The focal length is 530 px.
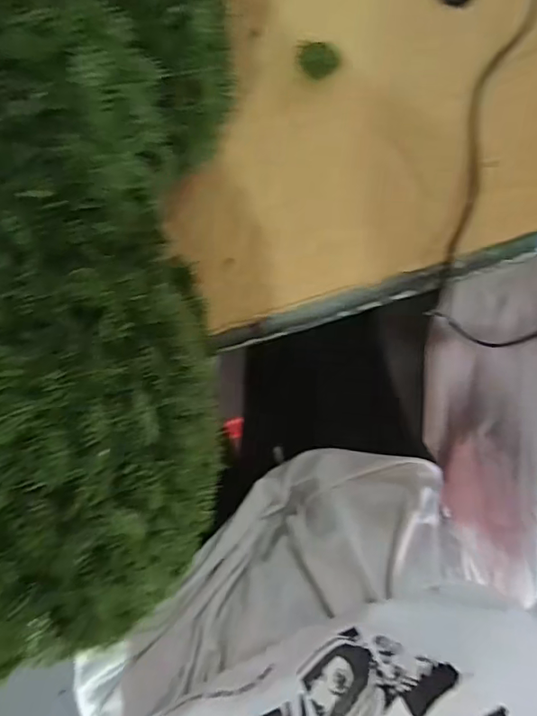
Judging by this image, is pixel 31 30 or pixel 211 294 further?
pixel 211 294

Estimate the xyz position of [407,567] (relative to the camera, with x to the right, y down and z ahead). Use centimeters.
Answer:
(11.7, 17.4, 44.1)

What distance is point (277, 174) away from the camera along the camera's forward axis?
35.2 centimetres

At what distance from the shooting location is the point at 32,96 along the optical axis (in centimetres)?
19.3

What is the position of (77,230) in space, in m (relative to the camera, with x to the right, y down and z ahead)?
(-0.075, -0.051, 0.212)

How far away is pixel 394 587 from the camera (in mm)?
430

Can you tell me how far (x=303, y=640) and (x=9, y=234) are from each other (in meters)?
0.322

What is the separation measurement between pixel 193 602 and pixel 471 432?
1.446 ft

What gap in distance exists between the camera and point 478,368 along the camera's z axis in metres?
0.779

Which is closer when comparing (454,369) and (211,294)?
(211,294)

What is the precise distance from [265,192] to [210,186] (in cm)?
3.7

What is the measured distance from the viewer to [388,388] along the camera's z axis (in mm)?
783

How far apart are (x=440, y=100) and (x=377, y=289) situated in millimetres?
138

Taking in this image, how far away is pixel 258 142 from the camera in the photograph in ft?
1.142

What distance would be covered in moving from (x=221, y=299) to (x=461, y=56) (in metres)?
0.235

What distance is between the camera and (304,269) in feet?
1.153

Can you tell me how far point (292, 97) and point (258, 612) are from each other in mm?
396

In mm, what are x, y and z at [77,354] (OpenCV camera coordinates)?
(-72, -2, 204)

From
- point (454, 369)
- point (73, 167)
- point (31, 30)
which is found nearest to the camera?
point (31, 30)

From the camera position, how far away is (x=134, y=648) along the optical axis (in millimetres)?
438

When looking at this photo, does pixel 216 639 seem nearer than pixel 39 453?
No

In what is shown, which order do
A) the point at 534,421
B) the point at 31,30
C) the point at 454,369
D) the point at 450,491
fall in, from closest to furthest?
the point at 31,30
the point at 534,421
the point at 450,491
the point at 454,369

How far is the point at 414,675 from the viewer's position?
304 millimetres
